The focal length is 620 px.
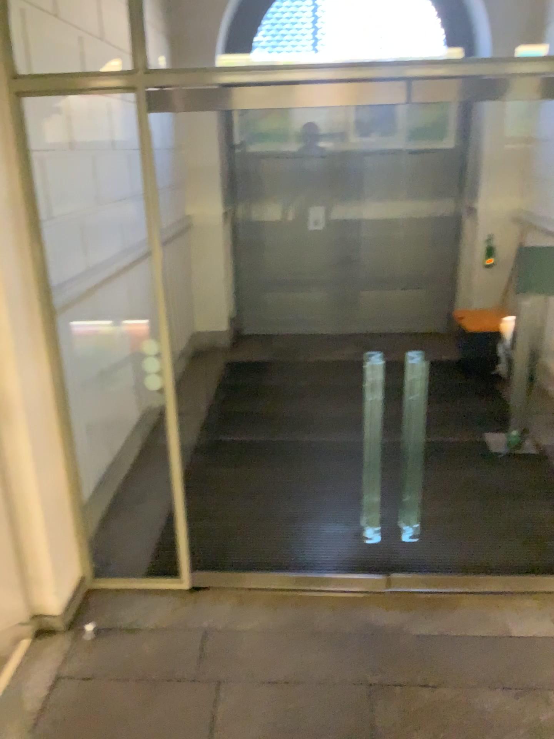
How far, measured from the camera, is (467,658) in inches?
131

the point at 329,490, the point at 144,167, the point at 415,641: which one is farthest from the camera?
the point at 329,490

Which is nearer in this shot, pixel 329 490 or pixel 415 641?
pixel 415 641

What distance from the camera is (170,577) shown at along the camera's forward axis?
12.9 feet

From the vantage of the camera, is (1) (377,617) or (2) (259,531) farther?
(2) (259,531)

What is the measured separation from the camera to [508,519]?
4.50 metres

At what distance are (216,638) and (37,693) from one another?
170 cm

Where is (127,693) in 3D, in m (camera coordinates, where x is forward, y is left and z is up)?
(3.16, 0.76, -1.69)

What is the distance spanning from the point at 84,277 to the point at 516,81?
289cm

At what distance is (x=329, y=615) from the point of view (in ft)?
12.0

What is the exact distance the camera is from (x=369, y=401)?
347 cm

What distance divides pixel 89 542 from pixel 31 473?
1.14 meters

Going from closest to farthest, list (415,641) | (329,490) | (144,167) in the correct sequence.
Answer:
(144,167) → (415,641) → (329,490)

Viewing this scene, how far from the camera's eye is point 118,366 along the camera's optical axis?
16.1ft

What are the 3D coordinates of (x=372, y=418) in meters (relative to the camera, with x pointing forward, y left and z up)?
(3.56, -0.55, -0.33)

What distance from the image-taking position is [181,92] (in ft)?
9.76

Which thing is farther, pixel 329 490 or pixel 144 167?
pixel 329 490

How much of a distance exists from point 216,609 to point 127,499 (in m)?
1.48

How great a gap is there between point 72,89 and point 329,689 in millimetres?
3244

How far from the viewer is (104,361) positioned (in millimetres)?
4676

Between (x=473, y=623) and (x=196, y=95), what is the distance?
3.22 metres

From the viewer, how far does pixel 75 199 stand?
405 cm

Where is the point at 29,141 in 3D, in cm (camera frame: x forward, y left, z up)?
(344, 137, 122)
